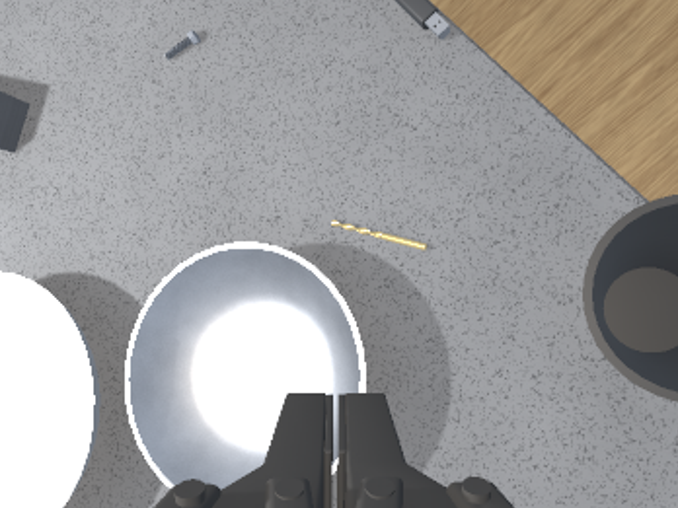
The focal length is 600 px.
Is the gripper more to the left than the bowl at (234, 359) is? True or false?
False.
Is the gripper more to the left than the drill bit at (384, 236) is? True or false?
True.
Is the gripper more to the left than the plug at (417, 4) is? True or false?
True.
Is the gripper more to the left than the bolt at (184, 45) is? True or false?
False.
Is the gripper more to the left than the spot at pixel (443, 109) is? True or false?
True.
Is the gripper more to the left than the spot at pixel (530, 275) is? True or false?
True.
